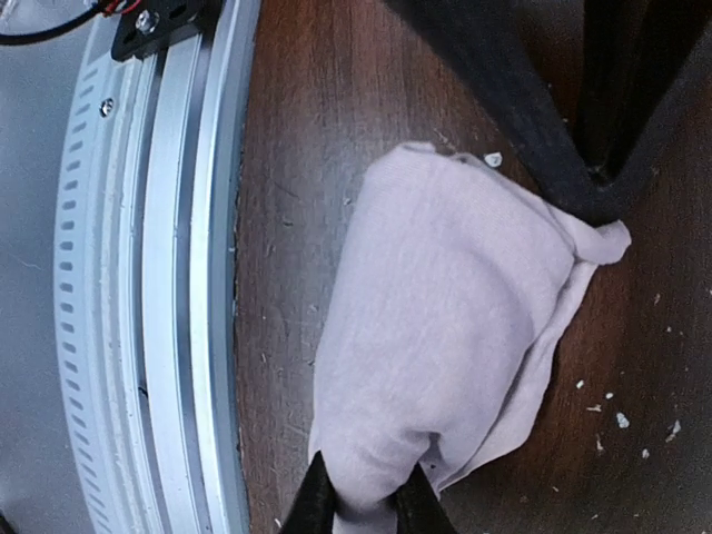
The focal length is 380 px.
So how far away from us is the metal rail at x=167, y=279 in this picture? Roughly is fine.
137mm.
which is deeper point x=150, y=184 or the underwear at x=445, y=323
Point x=150, y=184.
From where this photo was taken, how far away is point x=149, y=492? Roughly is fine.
145mm.
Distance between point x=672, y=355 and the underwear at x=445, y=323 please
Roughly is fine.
70mm.
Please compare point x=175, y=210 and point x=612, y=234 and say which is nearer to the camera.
Point x=612, y=234.
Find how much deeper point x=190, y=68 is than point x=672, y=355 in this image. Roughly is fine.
58mm.
